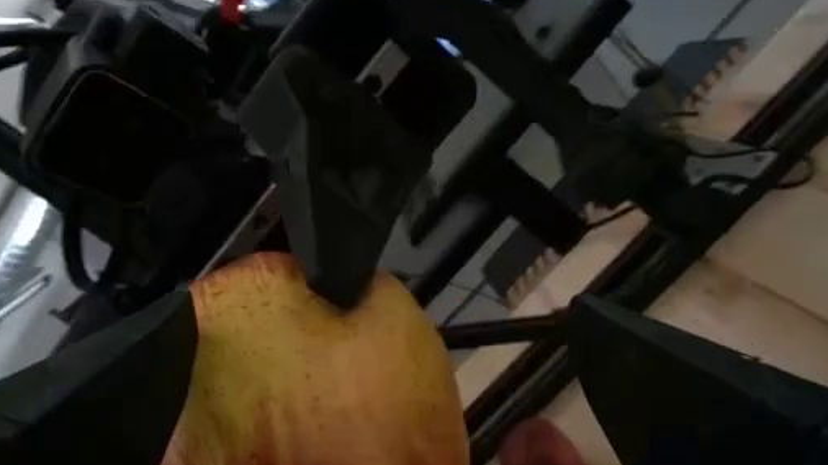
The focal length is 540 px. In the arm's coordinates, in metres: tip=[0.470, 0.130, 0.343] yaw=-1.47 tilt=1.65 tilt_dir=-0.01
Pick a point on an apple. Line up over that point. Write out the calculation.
Apple: pixel (316, 385)
Going straight down, the gripper lands at: (389, 315)
Offset right in the image ≈ -0.017 m
Offset up in the image ≈ -0.008 m
Image right, in the arm's axes = (cos(yaw), sin(yaw)) = (cos(-1.47), sin(-1.47)) = (0.101, -0.995)
Image up, in the arm's axes = (-sin(yaw), cos(yaw)) = (0.995, 0.101)
Move = offset right * image right + offset up * image up = -0.017 * (0.101, -0.995) + (-0.008) * (0.995, 0.101) = (-0.010, 0.016) m
Target = tip + move = (0.470, 0.130) + (-0.010, 0.016) = (0.460, 0.146) m
Distance to move = sqrt((-0.010)^2 + 0.016^2) = 0.019 m
Lined up to begin with (within 0.02 m)? 0.019 < 0.02, so yes
